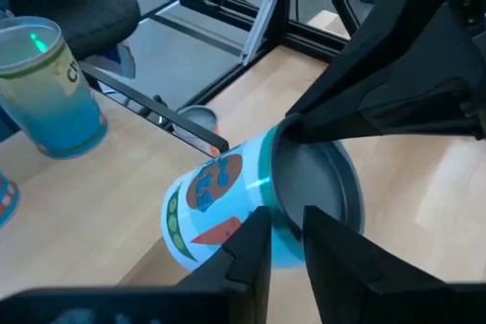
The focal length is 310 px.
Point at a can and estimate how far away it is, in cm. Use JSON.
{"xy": [14, 51], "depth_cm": 22.6}
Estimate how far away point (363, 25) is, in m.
0.115
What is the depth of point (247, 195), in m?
0.118
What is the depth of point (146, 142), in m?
0.295
